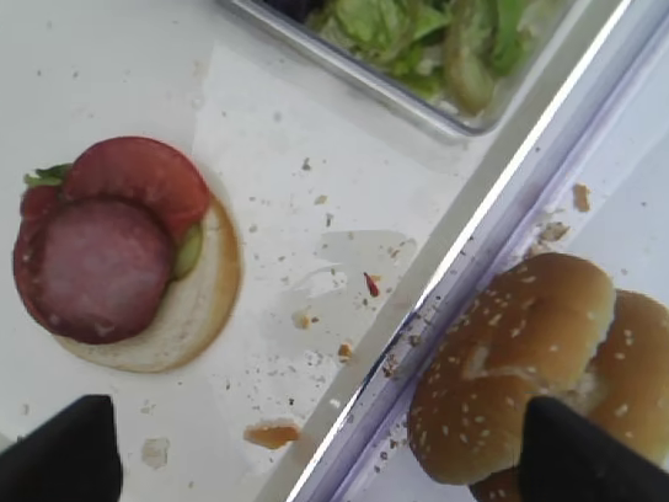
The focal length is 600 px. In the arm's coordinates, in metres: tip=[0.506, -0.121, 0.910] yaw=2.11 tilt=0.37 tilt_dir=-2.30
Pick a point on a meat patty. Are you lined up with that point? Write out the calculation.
Meat patty: pixel (96, 265)
Where the gripper would land: (353, 346)
Offset right in the image ≈ -0.097 m
Offset up in the image ≈ 0.034 m
Image right, in the arm's axes = (cos(yaw), sin(yaw)) = (cos(2.11), sin(2.11)) = (-0.513, 0.858)
Image up, in the arm's axes = (-sin(yaw), cos(yaw)) = (-0.858, -0.513)
Move = offset right × image right + offset up × image up = -0.097 × (-0.513, 0.858) + 0.034 × (-0.858, -0.513) = (0.021, -0.101) m
New position = tip + move = (0.506, -0.121) + (0.021, -0.101) = (0.527, -0.222) m
Length of the move = √(0.021² + (-0.101)²) = 0.103 m
Lined up (within 0.02 m)? 0.103 ≥ 0.02, so no
